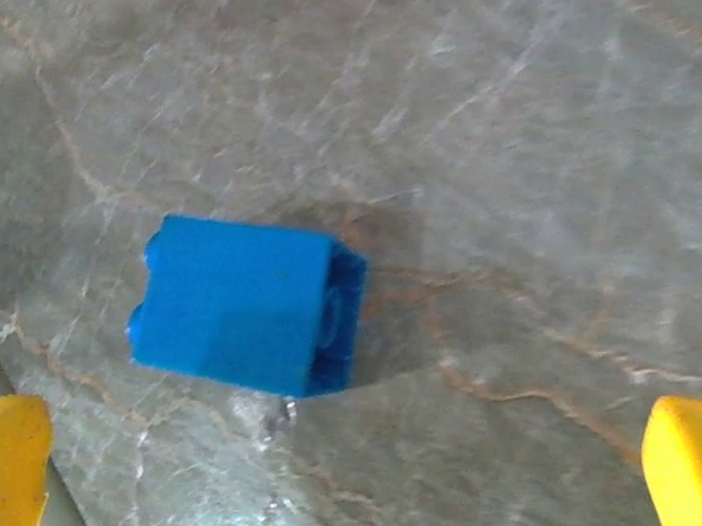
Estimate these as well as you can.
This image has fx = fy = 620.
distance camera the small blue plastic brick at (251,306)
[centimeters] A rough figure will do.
12 centimeters
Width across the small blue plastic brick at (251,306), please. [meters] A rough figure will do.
0.03 meters
